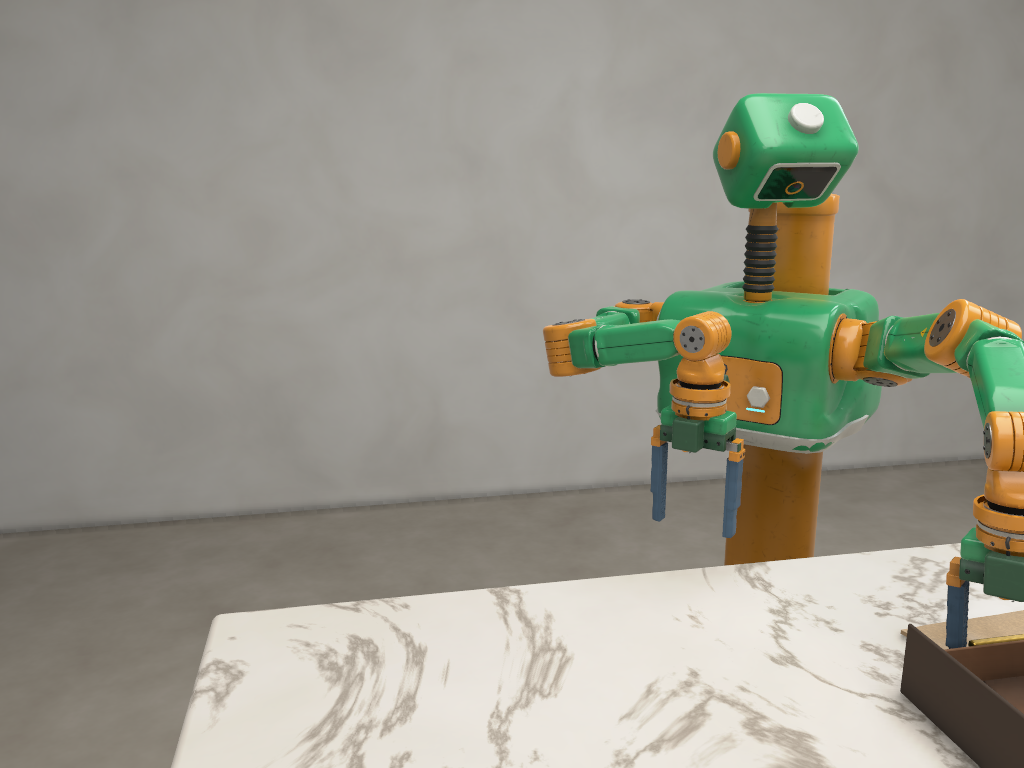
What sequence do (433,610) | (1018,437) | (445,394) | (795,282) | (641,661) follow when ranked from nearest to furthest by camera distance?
1. (1018,437)
2. (641,661)
3. (433,610)
4. (795,282)
5. (445,394)

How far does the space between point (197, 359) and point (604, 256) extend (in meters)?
1.472

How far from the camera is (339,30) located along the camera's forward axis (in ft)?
9.117

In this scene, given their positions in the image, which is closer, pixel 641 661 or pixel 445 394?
pixel 641 661

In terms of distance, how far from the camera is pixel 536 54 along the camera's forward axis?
291.2 cm

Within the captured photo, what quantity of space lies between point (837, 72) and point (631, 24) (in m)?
0.799

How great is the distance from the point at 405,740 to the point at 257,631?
255 millimetres

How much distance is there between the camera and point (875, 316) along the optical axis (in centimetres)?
129.5

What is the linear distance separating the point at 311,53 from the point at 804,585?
2.409 meters

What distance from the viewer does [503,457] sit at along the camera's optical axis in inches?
127.67

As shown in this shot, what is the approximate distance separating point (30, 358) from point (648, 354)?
8.279 ft

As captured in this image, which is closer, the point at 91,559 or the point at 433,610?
the point at 433,610

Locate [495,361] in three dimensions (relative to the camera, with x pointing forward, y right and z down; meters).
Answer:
(3.146, -0.060, -0.082)

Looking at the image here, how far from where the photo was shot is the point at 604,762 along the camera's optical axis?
28.15 inches

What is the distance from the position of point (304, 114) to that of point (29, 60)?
825 mm

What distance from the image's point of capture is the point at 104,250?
280.5 centimetres

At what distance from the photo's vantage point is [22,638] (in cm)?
230.3

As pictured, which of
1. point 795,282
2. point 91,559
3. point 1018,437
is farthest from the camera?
point 91,559

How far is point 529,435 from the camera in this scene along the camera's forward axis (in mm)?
3241

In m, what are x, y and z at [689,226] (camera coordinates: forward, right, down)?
(3.161, 0.651, -0.578)

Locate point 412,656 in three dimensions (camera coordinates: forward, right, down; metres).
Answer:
(0.871, -0.101, 0.275)

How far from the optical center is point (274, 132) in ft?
9.239
